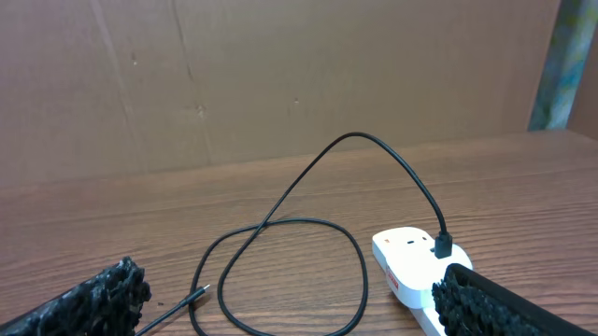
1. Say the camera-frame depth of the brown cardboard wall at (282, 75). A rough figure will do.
About 0.58 meters from the camera.
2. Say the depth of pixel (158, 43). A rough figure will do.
About 0.55 meters from the camera.
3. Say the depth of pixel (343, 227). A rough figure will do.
About 0.41 meters from the camera.
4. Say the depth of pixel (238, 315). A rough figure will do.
About 0.30 meters from the camera.
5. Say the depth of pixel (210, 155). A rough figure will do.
About 0.64 meters from the camera.
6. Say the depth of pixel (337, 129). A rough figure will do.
About 0.62 meters from the camera.
